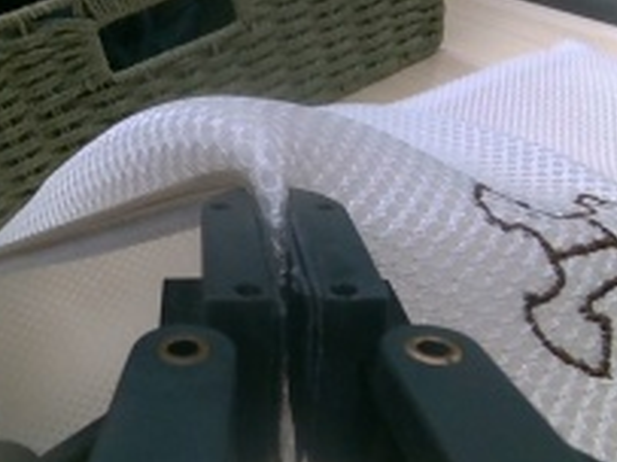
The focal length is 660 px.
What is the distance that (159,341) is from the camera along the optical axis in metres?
0.071

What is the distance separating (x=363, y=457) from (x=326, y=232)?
0.031m

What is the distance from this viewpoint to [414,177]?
0.172 meters

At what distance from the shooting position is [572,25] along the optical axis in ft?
1.502

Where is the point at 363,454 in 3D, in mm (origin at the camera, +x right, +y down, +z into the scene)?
(6, 26, 81)

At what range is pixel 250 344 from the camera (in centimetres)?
7.9

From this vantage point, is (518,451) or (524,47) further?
(524,47)

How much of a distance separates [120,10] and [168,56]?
3.7 cm

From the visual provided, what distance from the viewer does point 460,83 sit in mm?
400

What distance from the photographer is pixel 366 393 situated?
0.263 feet

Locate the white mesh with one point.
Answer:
(265,162)

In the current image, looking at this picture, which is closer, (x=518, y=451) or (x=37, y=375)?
(x=518, y=451)

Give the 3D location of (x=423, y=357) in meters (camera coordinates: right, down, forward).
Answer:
(0.012, 0.014, 0.075)

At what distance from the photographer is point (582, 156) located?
35.3cm

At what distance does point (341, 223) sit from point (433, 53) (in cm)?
37.9

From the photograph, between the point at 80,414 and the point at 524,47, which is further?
the point at 524,47

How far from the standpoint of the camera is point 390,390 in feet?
0.233
